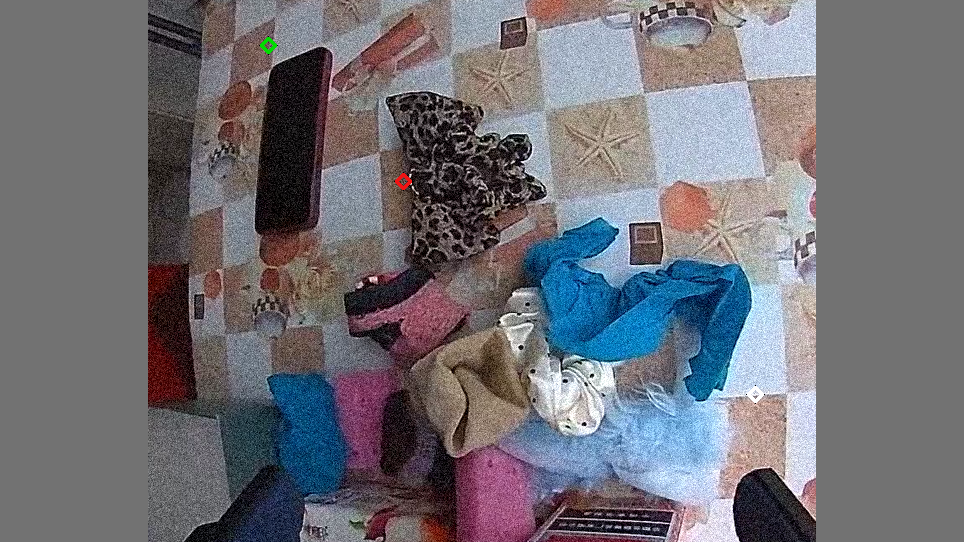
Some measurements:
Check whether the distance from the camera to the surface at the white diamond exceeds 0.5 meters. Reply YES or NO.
NO.
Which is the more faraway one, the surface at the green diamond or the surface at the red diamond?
The surface at the green diamond.
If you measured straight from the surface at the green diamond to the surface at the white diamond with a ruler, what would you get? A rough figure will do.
Approximately 0.52 meters.
